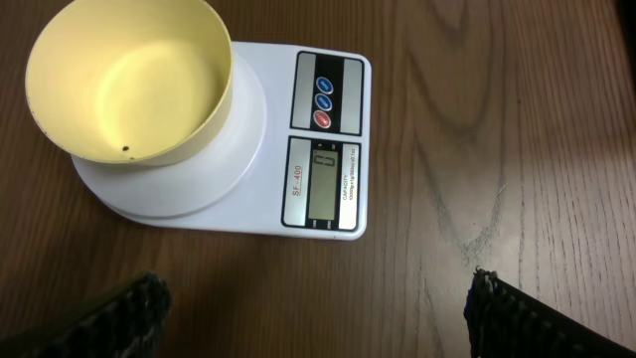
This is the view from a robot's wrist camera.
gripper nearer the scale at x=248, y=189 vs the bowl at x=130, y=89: the scale
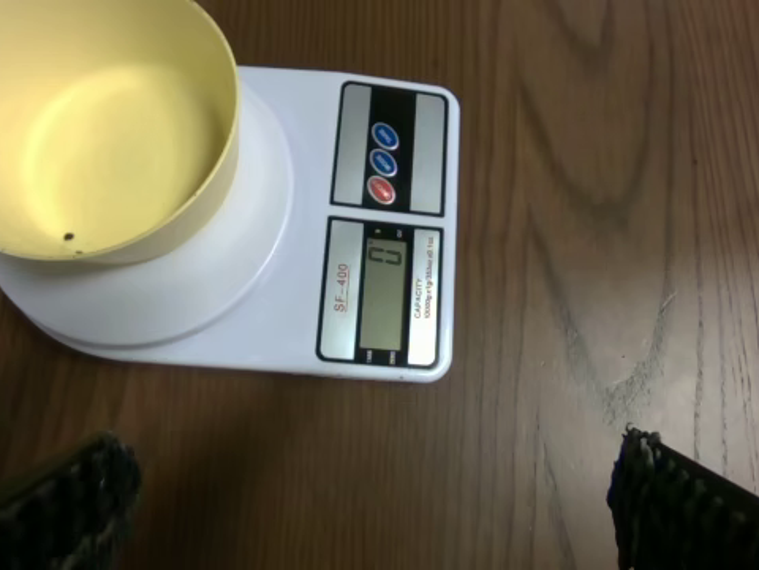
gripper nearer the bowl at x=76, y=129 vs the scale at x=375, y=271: the scale
